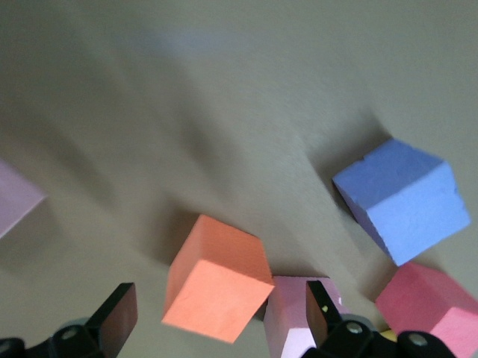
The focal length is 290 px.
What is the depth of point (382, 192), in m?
0.198
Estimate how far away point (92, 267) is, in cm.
24.9
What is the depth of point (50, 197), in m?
0.221
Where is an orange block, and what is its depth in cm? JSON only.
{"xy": [216, 279], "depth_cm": 19.6}
